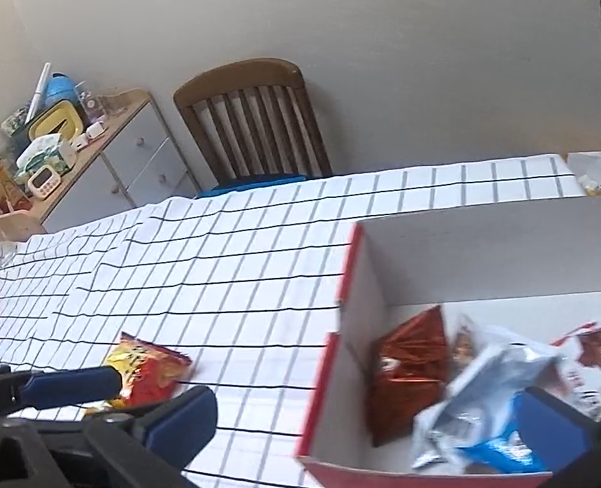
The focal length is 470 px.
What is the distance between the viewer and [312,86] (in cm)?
124.9

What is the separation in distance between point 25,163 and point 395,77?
985 millimetres

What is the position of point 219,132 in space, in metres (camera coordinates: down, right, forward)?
(-0.335, -0.249, 1.393)

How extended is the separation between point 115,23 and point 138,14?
0.088 meters

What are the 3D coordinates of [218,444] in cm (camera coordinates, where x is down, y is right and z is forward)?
(17.7, -7.8, 39.4)

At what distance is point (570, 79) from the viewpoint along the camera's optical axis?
105.0 cm

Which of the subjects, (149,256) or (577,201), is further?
(149,256)

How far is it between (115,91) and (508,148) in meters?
1.199

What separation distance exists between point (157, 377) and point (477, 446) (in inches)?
12.14

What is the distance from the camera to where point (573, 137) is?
1.156 meters

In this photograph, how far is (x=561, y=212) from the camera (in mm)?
325

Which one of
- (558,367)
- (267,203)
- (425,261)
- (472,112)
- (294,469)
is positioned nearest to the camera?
(558,367)

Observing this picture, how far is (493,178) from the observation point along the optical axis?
53.1 cm

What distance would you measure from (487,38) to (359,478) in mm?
1126

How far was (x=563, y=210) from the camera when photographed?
32.4 centimetres

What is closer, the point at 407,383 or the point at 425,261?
the point at 407,383

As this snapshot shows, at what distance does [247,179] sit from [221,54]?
0.391 metres

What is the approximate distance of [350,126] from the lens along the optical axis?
4.293 ft

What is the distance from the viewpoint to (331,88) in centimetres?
124.4

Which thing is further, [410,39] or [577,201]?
[410,39]

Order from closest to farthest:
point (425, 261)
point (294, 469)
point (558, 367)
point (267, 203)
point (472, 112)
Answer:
point (558, 367)
point (294, 469)
point (425, 261)
point (267, 203)
point (472, 112)

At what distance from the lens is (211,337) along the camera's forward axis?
0.501m

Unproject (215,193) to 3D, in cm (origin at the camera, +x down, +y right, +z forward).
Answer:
(-15.4, -26.0, 142.7)
